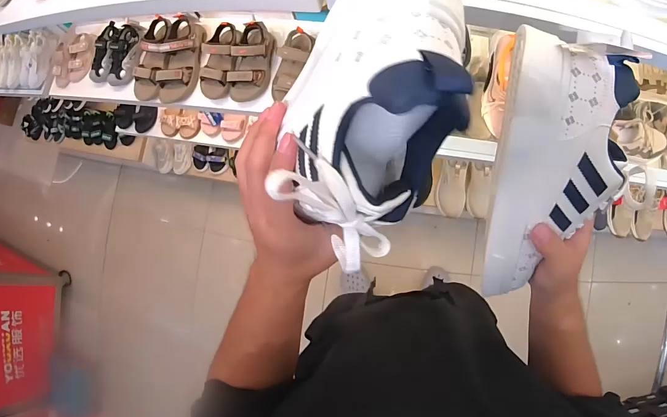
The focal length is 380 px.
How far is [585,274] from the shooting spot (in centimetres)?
148.2

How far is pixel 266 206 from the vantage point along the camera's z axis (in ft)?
0.958

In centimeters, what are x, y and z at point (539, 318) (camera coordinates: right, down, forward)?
(22.8, 13.1, 37.0)

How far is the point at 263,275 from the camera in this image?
344 millimetres

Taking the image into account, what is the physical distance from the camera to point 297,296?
37.2cm

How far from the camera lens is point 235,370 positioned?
0.395 metres

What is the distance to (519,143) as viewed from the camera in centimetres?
25.1

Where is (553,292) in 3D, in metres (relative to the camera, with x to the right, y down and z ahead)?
(0.219, 0.092, 0.332)

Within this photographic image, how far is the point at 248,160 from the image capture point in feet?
0.973

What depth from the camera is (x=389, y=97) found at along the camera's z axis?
169mm

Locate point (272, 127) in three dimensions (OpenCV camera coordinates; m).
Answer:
(-0.048, -0.062, 0.284)

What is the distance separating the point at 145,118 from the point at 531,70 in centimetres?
136.9

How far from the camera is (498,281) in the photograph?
1.113 ft

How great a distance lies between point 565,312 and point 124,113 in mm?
1429
